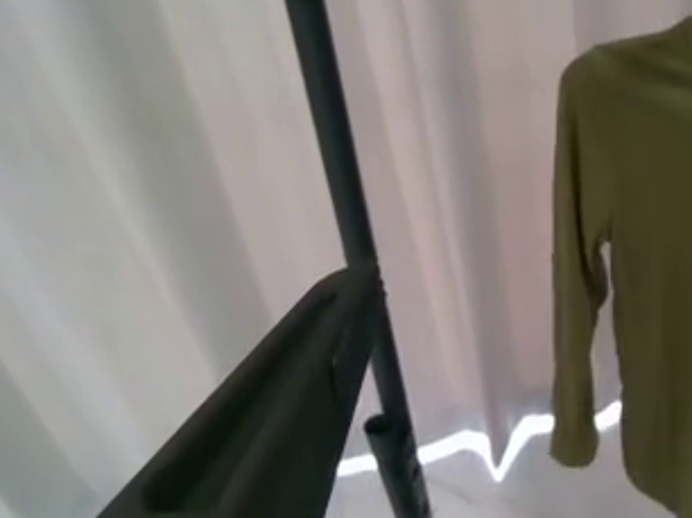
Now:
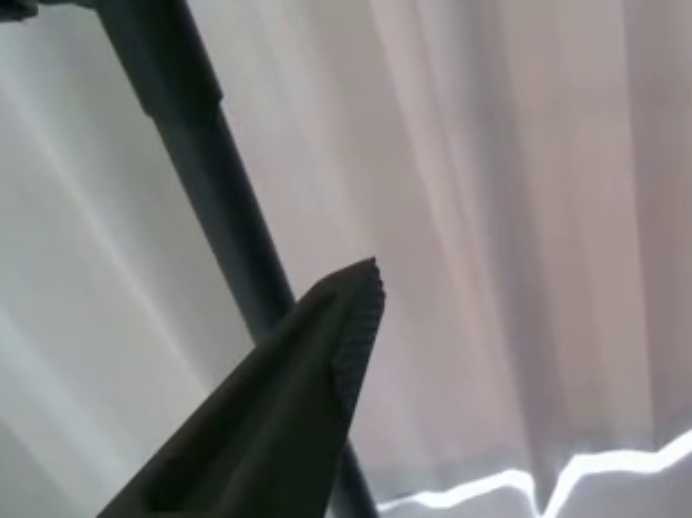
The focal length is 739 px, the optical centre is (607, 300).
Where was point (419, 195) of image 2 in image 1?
[392, 164]
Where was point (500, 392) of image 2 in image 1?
[460, 349]
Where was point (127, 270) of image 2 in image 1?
[131, 220]
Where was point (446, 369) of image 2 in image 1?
[411, 327]
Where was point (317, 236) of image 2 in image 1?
[300, 197]
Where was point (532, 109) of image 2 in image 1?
[492, 90]
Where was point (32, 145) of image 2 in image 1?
[56, 103]
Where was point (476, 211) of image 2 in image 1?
[441, 179]
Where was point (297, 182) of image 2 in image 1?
[285, 147]
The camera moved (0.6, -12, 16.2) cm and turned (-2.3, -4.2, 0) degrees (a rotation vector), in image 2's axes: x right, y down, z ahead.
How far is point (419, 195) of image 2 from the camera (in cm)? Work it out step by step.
Same point in image 1: (392, 164)
Lens distortion: small
Without the rotation = (392, 164) rotated by (2.3, 4.2, 0) degrees = (448, 136)
Shift in y = 136 - 195 = -59 px
Pixels from centre = 136 - 300 = -164 px
Depth = (focal length * move down - pixels from centre * move ahead) / shift = (739 * (-12) - (-164) * 16.2) / (-59) = (-8868 - (-2656.8)) / (-59) = -6211.2 / (-59) = 105.3 cm
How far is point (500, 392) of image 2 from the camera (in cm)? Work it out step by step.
Same point in image 1: (460, 349)
Lens distortion: small
Without the rotation = (460, 349) rotated by (2.3, 4.2, 0) degrees = (516, 319)
Shift in y = 319 - 392 = -73 px
Pixels from centre = 319 - 300 = 19 px
Depth = (focal length * move down - pixels from centre * move ahead) / shift = (739 * (-12) - 19 * 16.2) / (-73) = (-8868 - 307.8) / (-73) = -9175.8 / (-73) = 125.7 cm
